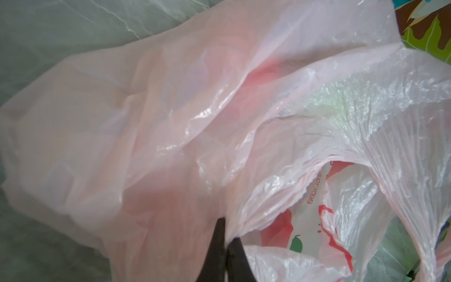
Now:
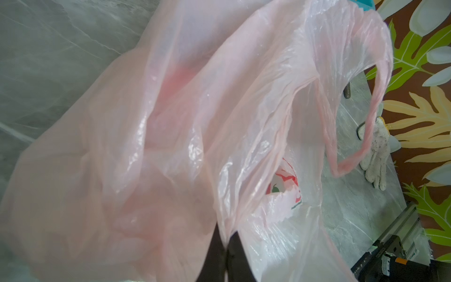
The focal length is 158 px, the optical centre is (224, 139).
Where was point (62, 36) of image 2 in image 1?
out of view
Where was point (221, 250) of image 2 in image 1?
on the gripper
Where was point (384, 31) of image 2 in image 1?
out of view
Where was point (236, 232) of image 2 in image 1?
on the gripper
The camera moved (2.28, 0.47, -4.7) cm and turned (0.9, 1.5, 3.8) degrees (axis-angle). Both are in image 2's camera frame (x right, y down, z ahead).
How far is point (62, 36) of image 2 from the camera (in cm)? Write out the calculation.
Match in image 1: out of view, so can't triangulate
Depth by eye ≈ 16.0 cm
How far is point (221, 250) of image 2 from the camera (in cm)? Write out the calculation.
Match in image 1: it moves with the camera, so can't triangulate
Depth by eye ≈ 6.9 cm
